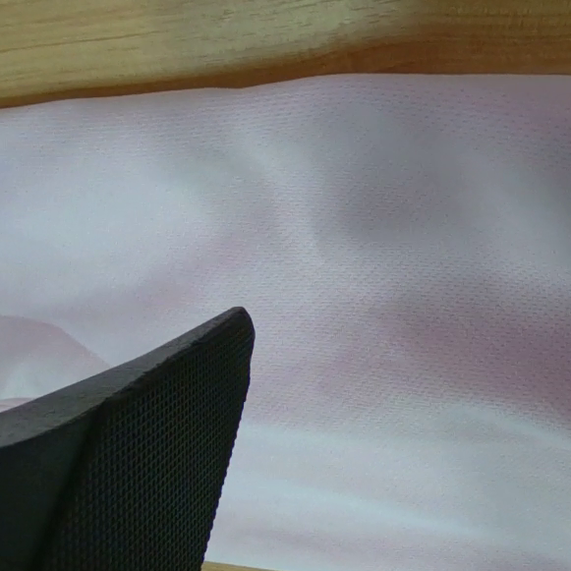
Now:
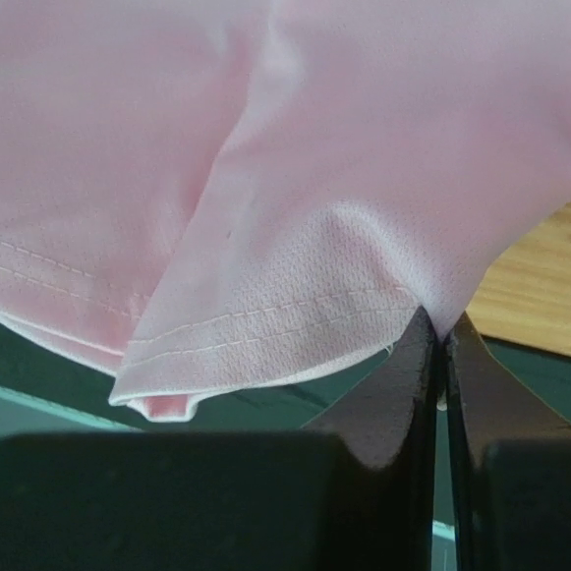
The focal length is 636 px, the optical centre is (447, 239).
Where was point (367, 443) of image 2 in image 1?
on the gripper
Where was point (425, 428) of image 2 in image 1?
on the gripper
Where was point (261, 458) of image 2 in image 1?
on the gripper
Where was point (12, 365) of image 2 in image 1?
out of view
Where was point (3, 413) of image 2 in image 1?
out of view
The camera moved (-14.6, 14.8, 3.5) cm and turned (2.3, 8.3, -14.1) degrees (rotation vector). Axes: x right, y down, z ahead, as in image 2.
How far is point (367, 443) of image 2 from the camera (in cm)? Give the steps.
Match in image 1: it moves with the camera, so can't triangulate
Depth by eye: about 7.4 cm
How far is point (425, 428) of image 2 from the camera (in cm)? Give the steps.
Match in image 1: it moves with the camera, so can't triangulate
Depth by eye: about 8.2 cm
